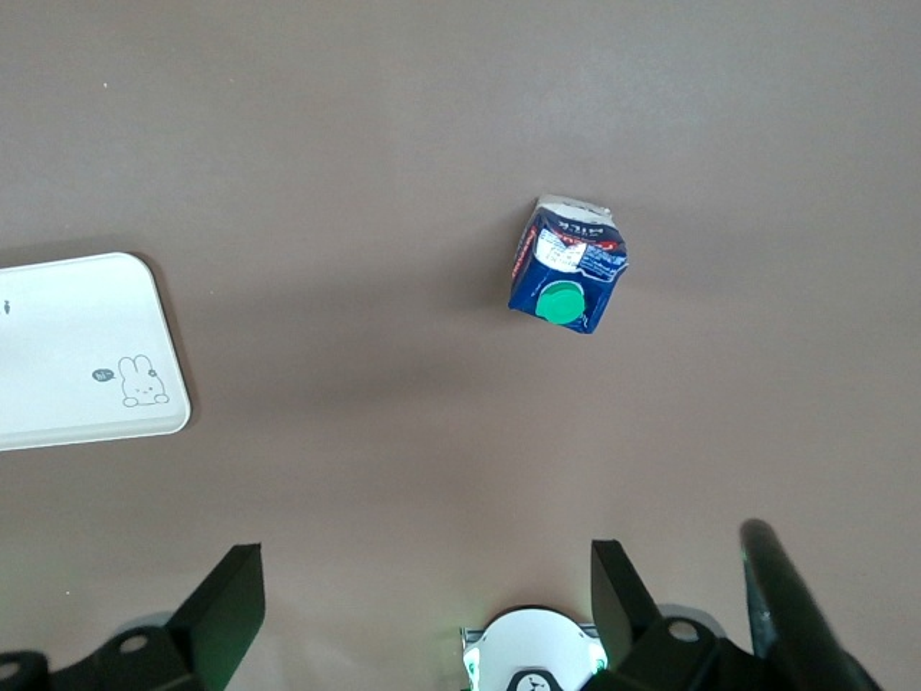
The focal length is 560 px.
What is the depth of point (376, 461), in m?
0.668
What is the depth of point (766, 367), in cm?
59.8
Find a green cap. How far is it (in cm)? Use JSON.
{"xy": [559, 303], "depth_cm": 39.4}
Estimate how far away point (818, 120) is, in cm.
52.5
